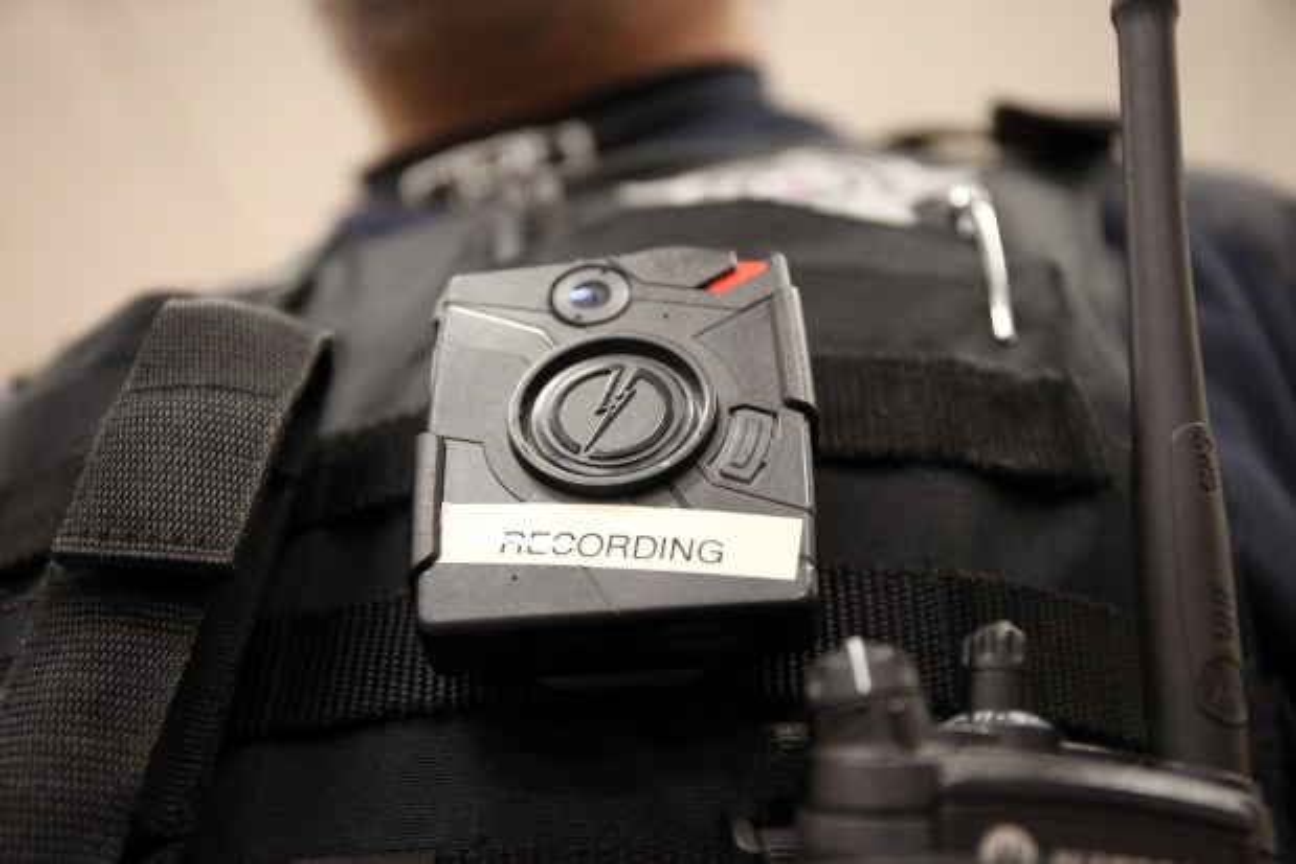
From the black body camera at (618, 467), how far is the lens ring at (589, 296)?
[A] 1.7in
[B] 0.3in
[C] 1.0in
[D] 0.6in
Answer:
[A]
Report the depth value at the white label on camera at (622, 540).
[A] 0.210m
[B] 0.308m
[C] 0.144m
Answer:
[B]
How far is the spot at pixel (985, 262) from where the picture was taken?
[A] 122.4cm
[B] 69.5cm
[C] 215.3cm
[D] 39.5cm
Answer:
[D]
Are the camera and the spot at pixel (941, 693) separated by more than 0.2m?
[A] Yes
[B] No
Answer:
[A]
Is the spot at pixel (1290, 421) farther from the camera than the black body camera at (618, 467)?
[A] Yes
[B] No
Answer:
[A]
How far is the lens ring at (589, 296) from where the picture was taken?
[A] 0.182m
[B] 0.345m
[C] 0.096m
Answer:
[B]
